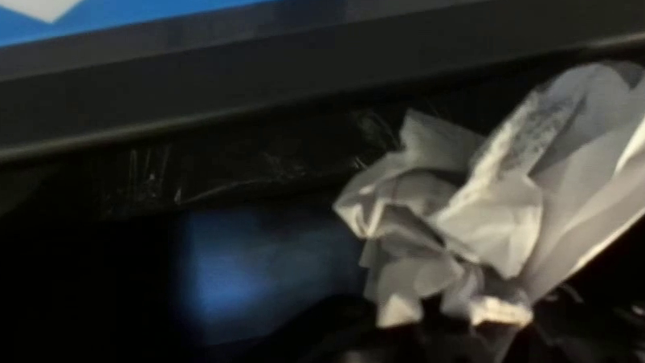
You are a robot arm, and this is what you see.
I want to know how far the crumpled white tissue at (492,215) is from the camera.
(A) 25.3 centimetres (B) 11.9 centimetres
=> (B)
How far off is pixel (514,297) from the crumpled white tissue at (492,215), in centimeters?
=> 1.8 centimetres.
How far away does pixel (478,176) sit from the point where this was shot?
(A) 18.1 centimetres (B) 27.0 centimetres (C) 12.1 centimetres
=> (C)
Find the depth of pixel (598,322).
(A) 6.0 centimetres (B) 11.4 centimetres
=> (B)
Quick one: depth of pixel (338,95)?
(A) 24.0 centimetres (B) 13.2 centimetres
=> (B)
How far apart, point to point, are pixel (338,95) and pixel (598,322)?
(A) 4.3 centimetres (B) 7.2 centimetres
=> (B)
